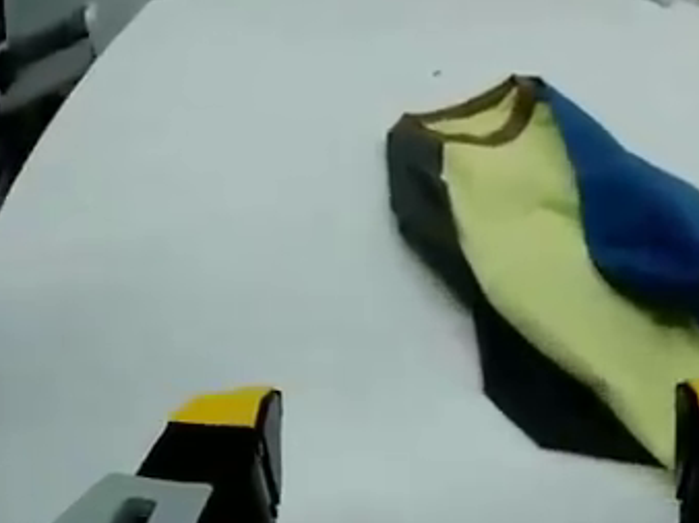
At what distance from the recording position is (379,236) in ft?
0.933

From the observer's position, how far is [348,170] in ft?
1.092

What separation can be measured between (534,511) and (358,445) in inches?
3.35

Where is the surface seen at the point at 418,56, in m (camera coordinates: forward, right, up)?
(0.471, 0.073, 0.238)

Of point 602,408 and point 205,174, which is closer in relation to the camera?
point 602,408

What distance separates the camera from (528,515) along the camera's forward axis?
0.529 ft

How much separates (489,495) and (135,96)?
1.712 ft

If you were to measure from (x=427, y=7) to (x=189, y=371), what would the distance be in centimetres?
63.4

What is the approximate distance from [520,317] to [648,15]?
87.3 cm

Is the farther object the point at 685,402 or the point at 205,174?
the point at 205,174

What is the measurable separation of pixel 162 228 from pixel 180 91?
225 millimetres

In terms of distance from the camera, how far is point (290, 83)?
0.442 m

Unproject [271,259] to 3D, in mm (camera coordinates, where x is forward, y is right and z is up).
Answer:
(279, -50, 0)

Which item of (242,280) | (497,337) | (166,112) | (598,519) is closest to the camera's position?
(598,519)

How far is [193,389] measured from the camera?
0.730 feet

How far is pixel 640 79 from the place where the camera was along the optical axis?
1.409 feet

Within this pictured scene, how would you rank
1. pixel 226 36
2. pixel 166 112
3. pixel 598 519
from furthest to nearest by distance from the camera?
pixel 226 36 → pixel 166 112 → pixel 598 519

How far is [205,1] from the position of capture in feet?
2.425

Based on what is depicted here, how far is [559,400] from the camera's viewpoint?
19.3 centimetres

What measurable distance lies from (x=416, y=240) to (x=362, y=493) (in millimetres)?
159

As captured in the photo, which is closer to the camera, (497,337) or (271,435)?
(271,435)

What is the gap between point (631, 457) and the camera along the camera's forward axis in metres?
0.166

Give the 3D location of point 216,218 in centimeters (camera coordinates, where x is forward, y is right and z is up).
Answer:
(30.9, -9.8, 2.8)
